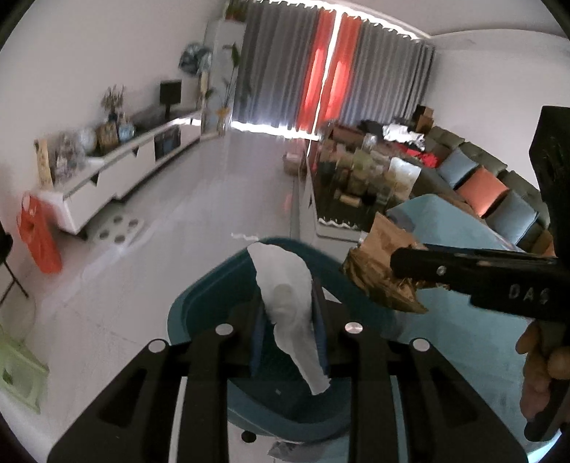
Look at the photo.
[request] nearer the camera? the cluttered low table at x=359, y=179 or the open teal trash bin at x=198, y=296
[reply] The open teal trash bin
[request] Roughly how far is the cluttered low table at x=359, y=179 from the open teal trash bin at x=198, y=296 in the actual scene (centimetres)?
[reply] 96.8 centimetres
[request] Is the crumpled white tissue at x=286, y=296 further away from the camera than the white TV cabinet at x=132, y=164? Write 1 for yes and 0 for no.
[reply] 0
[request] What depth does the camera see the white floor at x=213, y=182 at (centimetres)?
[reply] 181.7 centimetres
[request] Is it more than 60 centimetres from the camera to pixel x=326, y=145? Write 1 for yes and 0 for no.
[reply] 1
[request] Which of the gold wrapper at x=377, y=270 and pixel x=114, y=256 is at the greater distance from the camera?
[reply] Pixel x=114, y=256
